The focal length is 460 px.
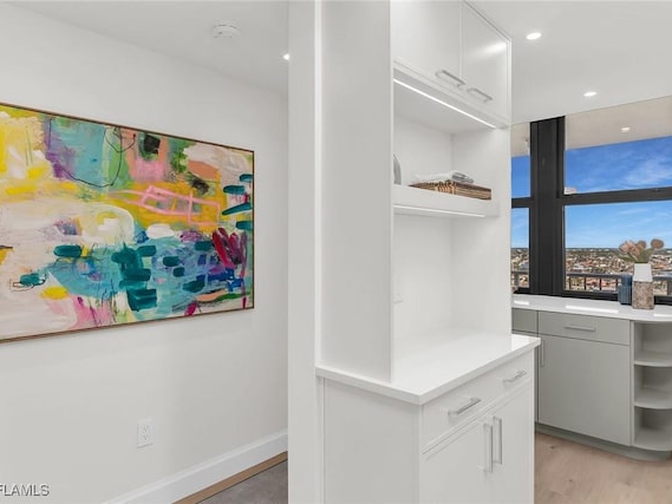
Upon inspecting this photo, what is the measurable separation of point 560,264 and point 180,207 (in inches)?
116

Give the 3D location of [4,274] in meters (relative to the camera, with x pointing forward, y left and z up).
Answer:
(1.89, 1.34, -0.09)

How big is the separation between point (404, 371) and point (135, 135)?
1718 millimetres

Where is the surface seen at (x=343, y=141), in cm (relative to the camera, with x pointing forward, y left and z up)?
(157, -2, 38)

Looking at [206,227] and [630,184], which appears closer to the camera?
[206,227]

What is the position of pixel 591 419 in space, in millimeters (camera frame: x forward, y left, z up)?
(2989, -1674, -1100)

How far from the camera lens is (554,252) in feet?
12.2

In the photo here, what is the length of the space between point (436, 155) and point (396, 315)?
80 cm

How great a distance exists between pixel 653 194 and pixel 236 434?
3264 millimetres

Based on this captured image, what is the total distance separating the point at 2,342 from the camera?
1894 mm

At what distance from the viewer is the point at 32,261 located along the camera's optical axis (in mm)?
1963

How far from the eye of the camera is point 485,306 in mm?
2172

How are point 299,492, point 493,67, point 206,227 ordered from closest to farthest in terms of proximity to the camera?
point 299,492 → point 493,67 → point 206,227

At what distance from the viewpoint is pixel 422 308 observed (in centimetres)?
211

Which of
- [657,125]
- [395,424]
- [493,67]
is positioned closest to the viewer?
[395,424]

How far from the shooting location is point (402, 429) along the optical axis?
1414 mm

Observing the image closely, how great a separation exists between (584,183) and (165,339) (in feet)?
10.5

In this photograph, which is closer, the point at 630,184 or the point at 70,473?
the point at 70,473

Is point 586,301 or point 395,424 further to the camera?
point 586,301

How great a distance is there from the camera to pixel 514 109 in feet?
10.8

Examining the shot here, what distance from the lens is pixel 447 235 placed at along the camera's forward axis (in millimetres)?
2263

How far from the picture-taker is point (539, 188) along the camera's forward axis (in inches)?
148

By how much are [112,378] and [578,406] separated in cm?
284
